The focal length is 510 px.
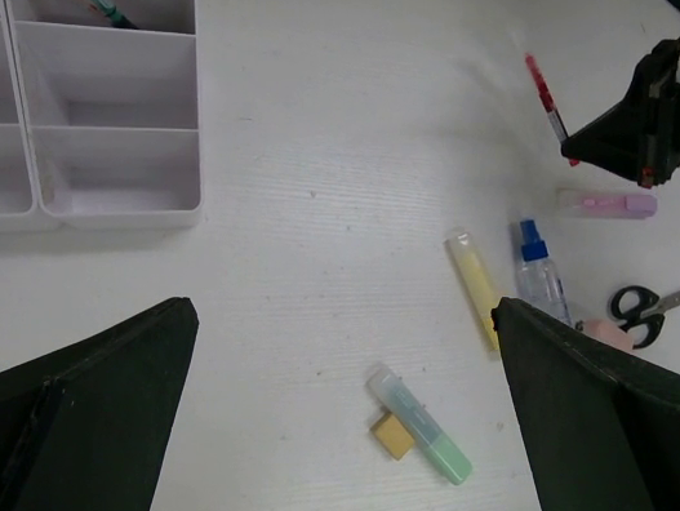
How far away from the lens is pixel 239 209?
16.05 inches

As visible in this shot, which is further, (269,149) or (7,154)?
(269,149)

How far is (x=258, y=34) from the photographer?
42.5 cm

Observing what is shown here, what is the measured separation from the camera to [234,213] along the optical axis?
406mm

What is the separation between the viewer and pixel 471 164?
1.537 feet

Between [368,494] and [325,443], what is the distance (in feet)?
0.188

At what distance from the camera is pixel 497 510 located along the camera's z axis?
0.442 metres

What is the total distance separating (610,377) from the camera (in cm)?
8.3

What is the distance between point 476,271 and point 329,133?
0.178 meters

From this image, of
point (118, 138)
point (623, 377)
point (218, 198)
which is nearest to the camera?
point (623, 377)

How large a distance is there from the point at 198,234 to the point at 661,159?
0.358 m

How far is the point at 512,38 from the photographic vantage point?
1.628 ft

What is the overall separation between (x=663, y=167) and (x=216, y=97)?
0.353 meters

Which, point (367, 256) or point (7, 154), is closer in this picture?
point (7, 154)

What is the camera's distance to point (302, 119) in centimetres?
42.9

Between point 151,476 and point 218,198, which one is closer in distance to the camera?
point 151,476

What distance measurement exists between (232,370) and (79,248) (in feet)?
0.472

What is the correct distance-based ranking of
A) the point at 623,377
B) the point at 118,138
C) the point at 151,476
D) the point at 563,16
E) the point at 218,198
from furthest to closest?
the point at 563,16, the point at 218,198, the point at 118,138, the point at 151,476, the point at 623,377

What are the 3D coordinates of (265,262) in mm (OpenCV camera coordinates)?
(-60, 6, 409)

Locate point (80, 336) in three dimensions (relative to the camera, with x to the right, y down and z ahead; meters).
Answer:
(-0.186, 0.058, 0.369)

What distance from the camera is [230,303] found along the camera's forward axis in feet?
1.309

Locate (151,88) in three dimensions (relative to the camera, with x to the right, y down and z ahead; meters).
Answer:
(-0.132, -0.118, 0.360)

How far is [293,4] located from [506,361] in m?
0.396
